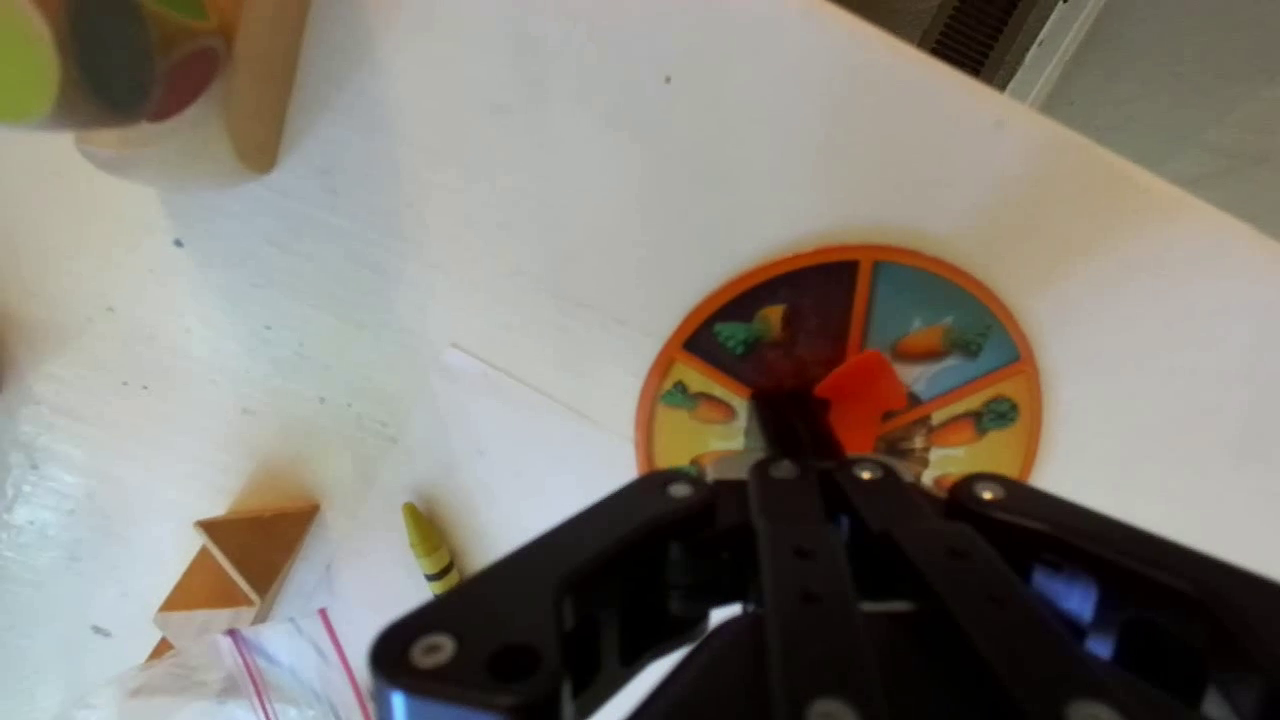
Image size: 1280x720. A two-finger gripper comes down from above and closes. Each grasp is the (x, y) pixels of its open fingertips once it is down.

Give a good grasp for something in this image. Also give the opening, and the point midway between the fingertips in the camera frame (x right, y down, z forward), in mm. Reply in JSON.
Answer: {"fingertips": [[378, 546], [485, 521]], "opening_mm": 29, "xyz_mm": [-54, 43, 185]}

